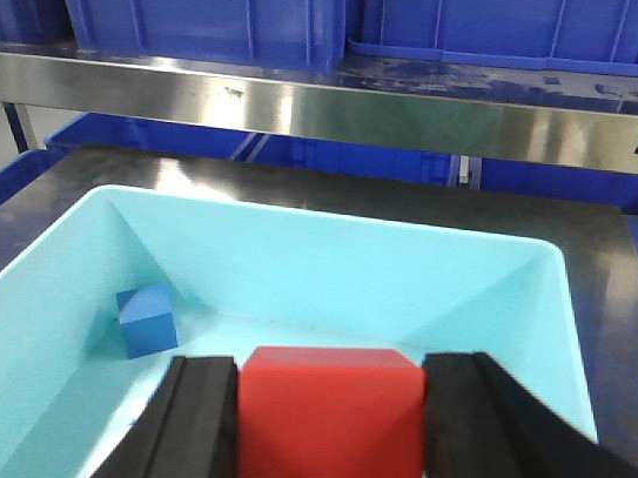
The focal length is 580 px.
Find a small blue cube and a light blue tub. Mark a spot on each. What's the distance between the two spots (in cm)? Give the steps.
Small blue cube: pixel (145, 308), depth: about 40.3 cm
Light blue tub: pixel (48, 390), depth: about 37.5 cm
Offset across the image: about 7.2 cm
Depth offset = 40.3 - 37.5 = 2.8 cm
Distance = sqrt(offset across the image^2 + depth offset^2) = sqrt(7.2^2 + 2.8^2) = 7.7 cm
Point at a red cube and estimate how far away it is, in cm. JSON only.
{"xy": [330, 418], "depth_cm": 10.3}
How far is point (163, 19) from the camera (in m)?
0.656
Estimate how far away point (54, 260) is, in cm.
37.1
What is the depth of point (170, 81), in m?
0.614
